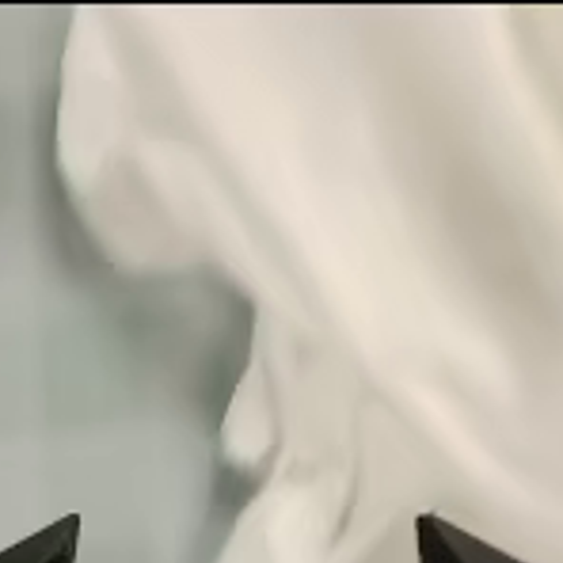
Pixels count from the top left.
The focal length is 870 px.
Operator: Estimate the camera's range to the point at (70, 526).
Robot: 18.2 centimeters
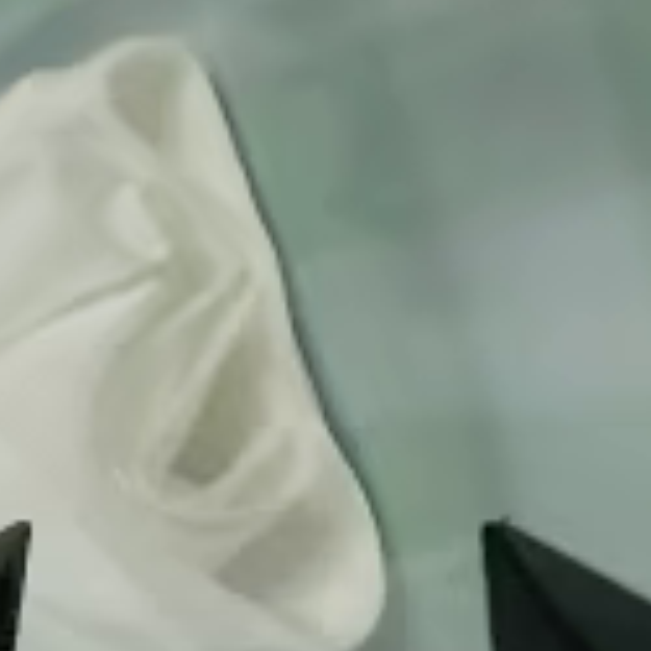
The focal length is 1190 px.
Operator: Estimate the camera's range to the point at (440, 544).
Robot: 28.0 centimeters
